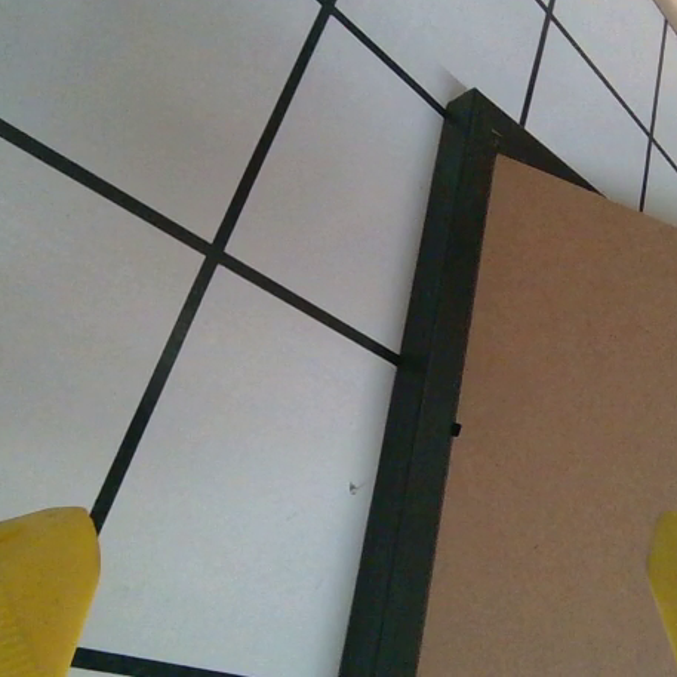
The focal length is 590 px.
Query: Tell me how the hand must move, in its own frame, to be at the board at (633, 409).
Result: Right: 4.2 in / down: 2.5 in / forward: 5.0 in
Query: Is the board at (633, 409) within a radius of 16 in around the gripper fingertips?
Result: Yes
